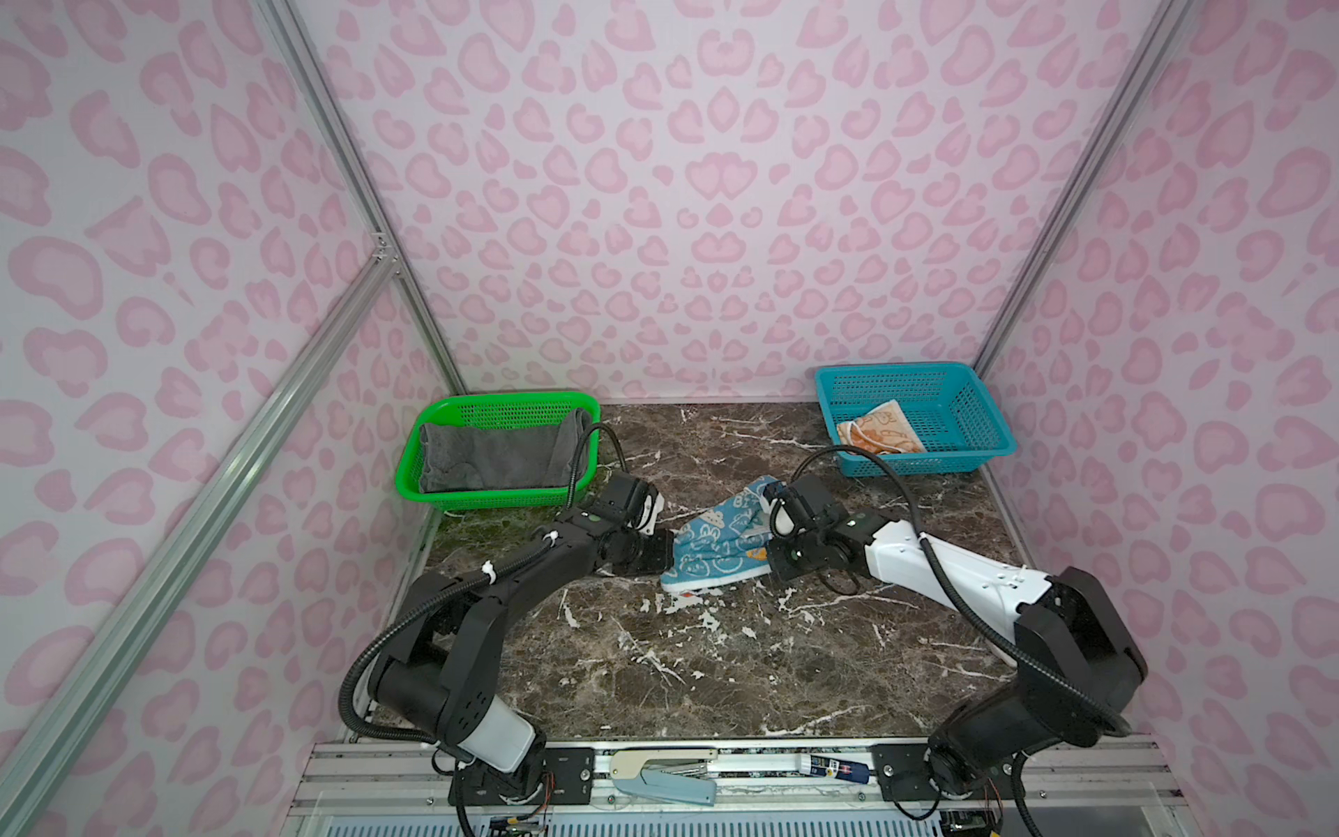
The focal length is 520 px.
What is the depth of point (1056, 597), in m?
0.481
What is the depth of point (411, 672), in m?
0.458
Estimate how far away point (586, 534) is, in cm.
63.2
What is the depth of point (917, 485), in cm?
107.8
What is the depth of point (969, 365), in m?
1.194
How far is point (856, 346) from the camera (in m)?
1.159
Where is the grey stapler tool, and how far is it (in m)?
(679, 772), 0.731 m
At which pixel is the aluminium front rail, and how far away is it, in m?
(794, 772), 0.759 m
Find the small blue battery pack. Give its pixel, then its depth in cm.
(853, 772), 73.3 cm
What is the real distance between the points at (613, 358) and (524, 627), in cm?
59.2
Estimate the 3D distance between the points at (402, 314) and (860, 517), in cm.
92.5
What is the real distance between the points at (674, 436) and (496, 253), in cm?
51.0
